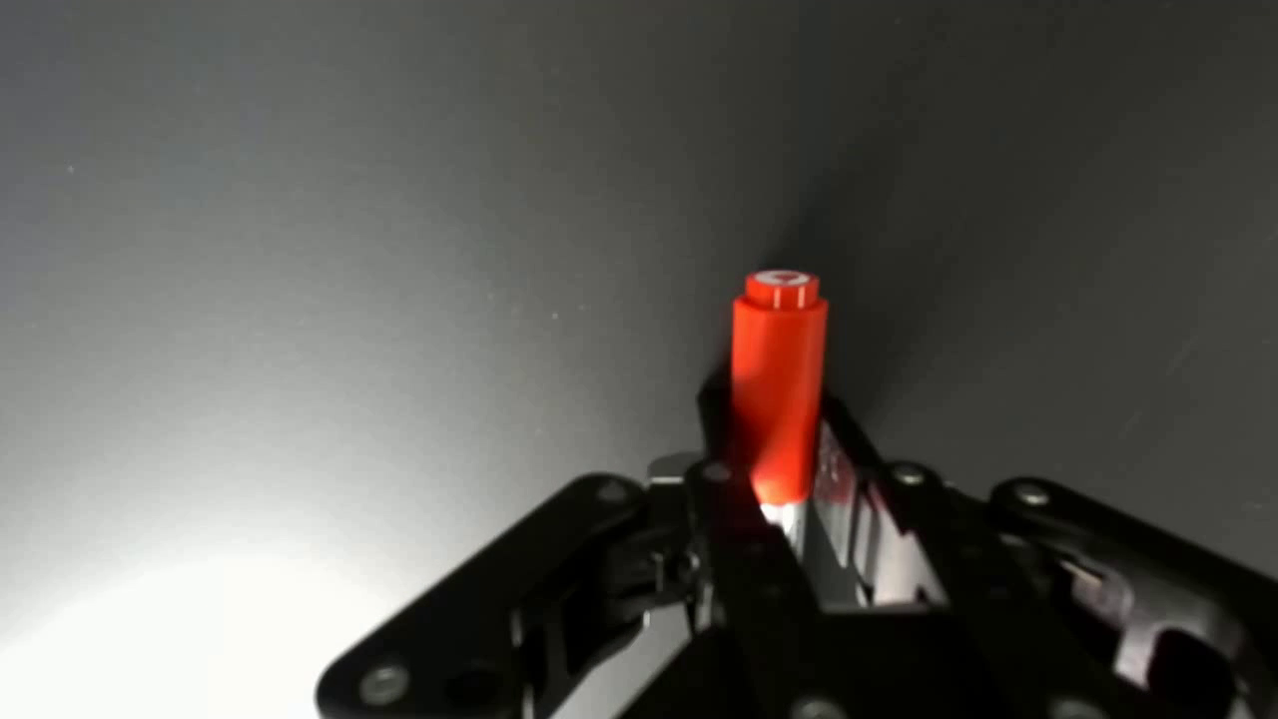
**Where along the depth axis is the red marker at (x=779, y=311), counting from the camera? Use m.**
Roughly 0.147 m.

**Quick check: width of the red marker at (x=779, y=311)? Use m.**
It measures about 0.019 m.

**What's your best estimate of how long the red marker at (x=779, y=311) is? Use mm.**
Roughly 51 mm.

